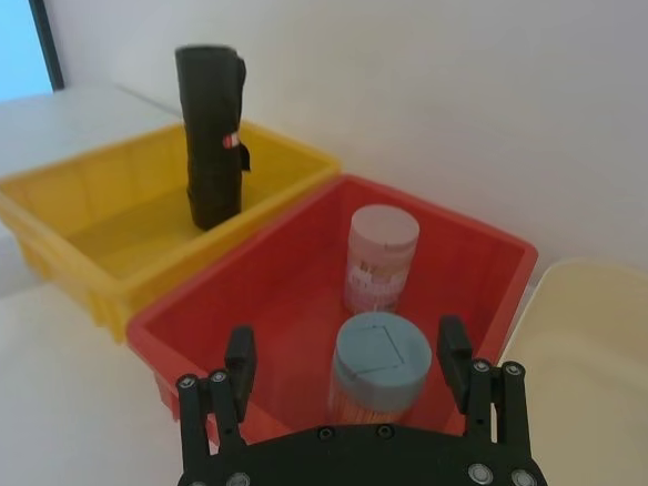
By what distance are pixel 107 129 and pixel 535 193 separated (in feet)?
1.74

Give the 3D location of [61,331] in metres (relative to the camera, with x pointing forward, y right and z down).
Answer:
(0.316, -0.191, 0.064)

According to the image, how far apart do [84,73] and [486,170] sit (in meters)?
0.71

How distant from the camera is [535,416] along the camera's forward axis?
28.1 centimetres

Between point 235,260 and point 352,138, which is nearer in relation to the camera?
point 235,260

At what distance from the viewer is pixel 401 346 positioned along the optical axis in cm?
21.2

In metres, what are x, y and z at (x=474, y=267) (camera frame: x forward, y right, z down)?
(0.343, 0.118, 0.020)

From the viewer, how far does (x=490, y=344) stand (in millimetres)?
241

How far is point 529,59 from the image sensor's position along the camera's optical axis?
319mm

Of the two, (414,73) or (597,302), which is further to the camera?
(414,73)

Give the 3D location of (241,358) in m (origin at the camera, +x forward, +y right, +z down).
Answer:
(0.156, -0.029, 0.041)

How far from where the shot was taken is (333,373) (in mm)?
221

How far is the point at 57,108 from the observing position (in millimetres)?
627

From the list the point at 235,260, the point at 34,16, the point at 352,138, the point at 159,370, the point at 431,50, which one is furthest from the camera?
the point at 34,16

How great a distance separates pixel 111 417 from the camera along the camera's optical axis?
27.0cm

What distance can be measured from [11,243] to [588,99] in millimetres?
482

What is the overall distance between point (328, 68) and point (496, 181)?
19.7 centimetres

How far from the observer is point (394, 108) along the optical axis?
412 millimetres

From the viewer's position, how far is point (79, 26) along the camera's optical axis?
68.5 cm

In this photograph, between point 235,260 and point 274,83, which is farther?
point 274,83

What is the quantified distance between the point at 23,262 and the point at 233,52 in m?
0.25

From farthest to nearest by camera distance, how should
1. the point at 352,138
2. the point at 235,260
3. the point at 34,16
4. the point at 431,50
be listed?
the point at 34,16, the point at 352,138, the point at 431,50, the point at 235,260

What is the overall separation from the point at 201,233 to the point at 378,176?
190 millimetres
